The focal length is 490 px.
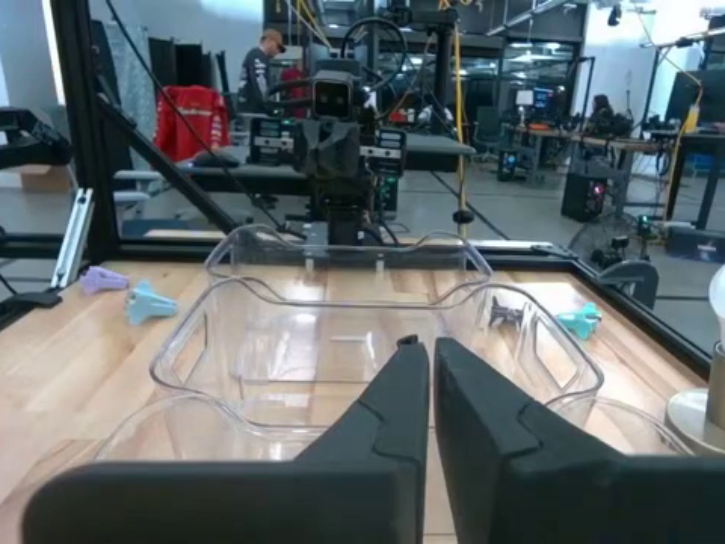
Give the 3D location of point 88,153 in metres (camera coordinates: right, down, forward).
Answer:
(-0.372, -0.161, 0.682)

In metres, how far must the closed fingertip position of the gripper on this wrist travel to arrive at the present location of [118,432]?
0.339

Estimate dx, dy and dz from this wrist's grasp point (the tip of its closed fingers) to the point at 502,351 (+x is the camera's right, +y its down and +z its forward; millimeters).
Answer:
(135, 66, 412)

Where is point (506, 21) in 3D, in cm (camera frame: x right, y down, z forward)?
(134.4, -232.3, 446.7)

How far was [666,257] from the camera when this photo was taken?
10.775 ft

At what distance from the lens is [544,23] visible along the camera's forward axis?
4425 mm

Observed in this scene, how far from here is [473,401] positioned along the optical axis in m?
0.074

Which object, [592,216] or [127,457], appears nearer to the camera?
[127,457]

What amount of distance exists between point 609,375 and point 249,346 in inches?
14.02

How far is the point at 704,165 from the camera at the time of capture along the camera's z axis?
352.0 centimetres

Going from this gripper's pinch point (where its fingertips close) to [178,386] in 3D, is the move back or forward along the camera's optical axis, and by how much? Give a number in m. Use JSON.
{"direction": "forward", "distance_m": 0.143}

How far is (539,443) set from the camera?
0.197 feet

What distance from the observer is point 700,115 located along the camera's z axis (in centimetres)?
336.8

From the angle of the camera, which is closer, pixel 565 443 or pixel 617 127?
pixel 565 443

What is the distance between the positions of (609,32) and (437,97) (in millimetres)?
3843

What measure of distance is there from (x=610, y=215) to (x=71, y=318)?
3.556 m

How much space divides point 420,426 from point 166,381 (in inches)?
8.69

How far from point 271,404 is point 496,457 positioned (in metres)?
0.379

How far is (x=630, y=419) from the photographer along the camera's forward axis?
0.410m

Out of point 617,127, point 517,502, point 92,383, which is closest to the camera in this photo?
point 517,502

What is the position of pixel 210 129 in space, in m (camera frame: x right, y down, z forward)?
(-0.961, -0.908, 3.163)

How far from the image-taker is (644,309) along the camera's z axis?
61.6 cm

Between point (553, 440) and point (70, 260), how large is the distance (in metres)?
0.743

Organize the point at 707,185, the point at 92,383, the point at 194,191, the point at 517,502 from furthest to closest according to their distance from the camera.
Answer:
the point at 707,185, the point at 194,191, the point at 92,383, the point at 517,502

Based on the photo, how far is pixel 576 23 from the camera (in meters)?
4.370

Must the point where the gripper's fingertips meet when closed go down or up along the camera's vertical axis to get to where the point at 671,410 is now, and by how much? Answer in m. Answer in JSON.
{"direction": "down", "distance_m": 0.095}

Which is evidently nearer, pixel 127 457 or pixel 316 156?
pixel 127 457
